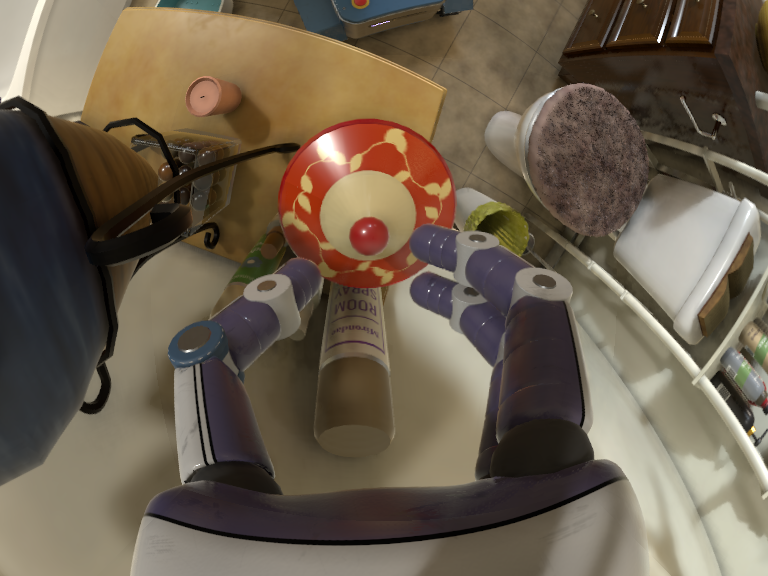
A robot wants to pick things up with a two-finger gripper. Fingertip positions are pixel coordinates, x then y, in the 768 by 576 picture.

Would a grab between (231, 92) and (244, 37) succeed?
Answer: No

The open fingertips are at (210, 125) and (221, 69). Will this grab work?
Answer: Yes

